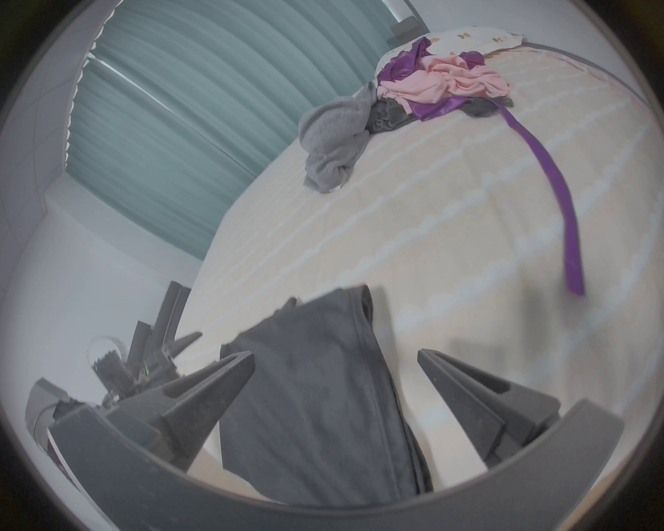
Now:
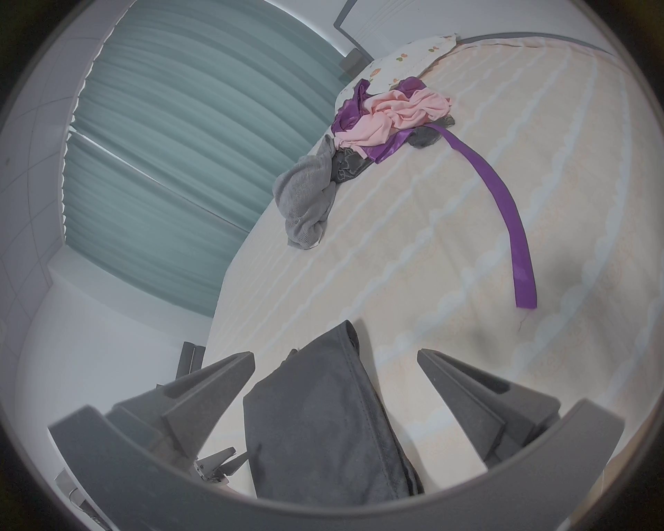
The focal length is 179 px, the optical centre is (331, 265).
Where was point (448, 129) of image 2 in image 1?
[507, 108]
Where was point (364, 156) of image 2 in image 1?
[409, 111]
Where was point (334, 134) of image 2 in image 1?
[379, 82]
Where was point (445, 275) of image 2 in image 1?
[495, 239]
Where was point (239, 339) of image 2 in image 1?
[229, 281]
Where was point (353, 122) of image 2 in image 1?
[406, 74]
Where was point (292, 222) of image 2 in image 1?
[315, 157]
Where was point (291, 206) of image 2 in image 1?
[317, 142]
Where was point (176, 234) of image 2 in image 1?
[180, 170]
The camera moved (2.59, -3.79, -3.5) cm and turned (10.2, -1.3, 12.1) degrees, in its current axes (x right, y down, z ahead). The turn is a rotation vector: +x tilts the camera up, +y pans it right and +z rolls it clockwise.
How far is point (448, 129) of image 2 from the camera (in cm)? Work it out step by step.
Match in image 1: (507, 108)
Lens distortion: too large to triangulate
Depth ≈ 21.2 cm
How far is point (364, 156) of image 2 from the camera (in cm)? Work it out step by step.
Match in image 1: (409, 111)
Lens distortion: too large to triangulate
Depth ≈ 35.6 cm
